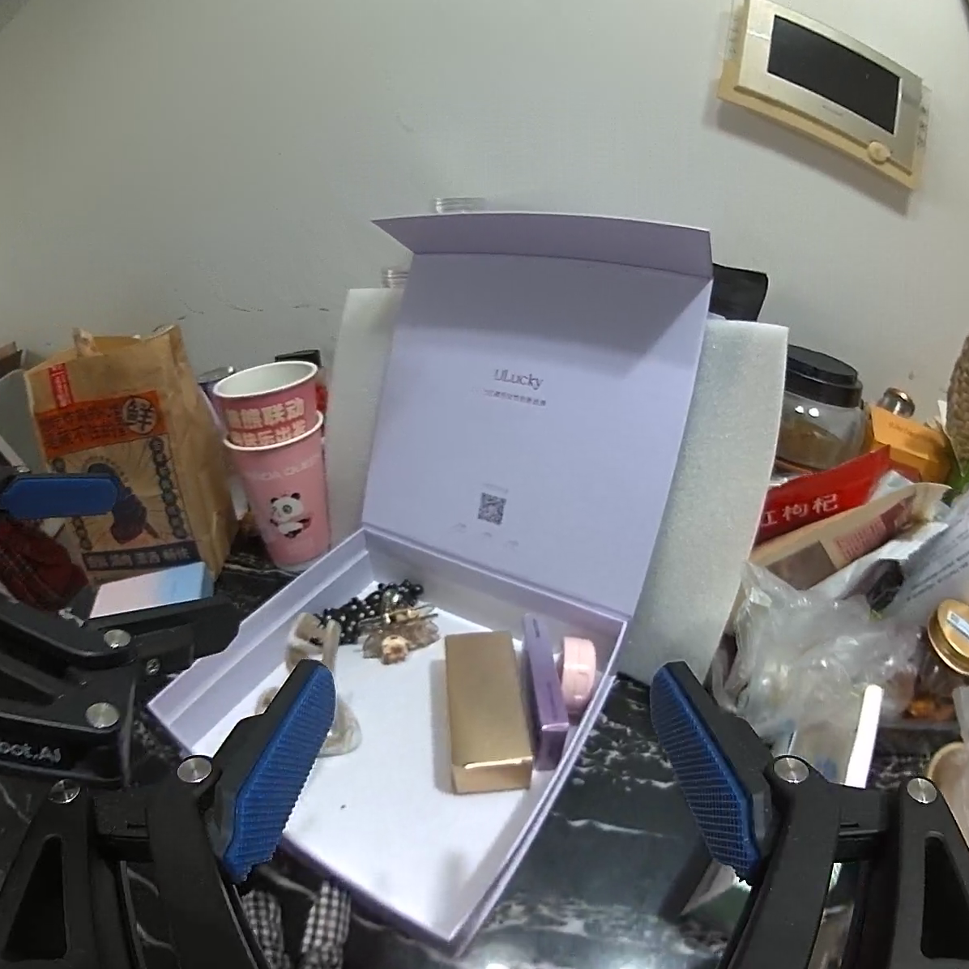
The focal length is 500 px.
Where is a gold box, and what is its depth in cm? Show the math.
Position in the image: (486, 720)
Endpoints: (447, 714), (526, 710)
Apparent span = sqrt((526 - 447)^2 + (714 - 710)^2) = 79 px
Physical span: about 4.6 cm
Distance = focal length * physical span / apparent span = 500 * 4.6 / 79 = 29.1 cm
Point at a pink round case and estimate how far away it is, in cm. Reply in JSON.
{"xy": [580, 667], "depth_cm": 29.2}
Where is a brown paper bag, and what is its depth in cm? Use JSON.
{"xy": [121, 455], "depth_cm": 33.6}
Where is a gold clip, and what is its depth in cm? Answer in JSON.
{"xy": [399, 633], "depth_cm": 35.3}
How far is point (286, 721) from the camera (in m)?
0.089
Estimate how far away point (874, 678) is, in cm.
20.7
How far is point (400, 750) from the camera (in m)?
0.293
